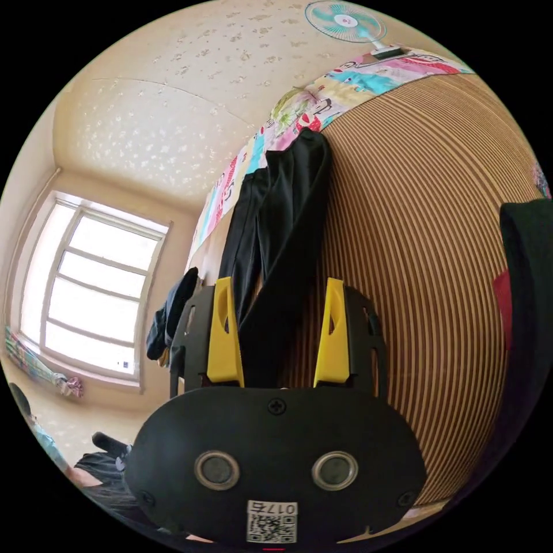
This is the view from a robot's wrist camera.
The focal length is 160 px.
<question>farther from camera: the spot at pixel <227, 166> than the spot at pixel <165, 200>?</question>
<answer>No.</answer>
<question>8.6 feet — is the spot at pixel <152, 213> closer than that to the camera?</question>
<answer>Yes.</answer>
<question>Which is closer: the spot at pixel <190, 167>, the spot at pixel <162, 281>?</question>
<answer>The spot at pixel <190, 167>.</answer>
<question>So how far away from us is the spot at pixel <228, 155> in this picture? [feet] No need to be exact.</question>
<answer>3 feet.</answer>
<question>Range to the spot at pixel <145, 302>? [feet] No need to be exact.</question>
<answer>4 feet.</answer>
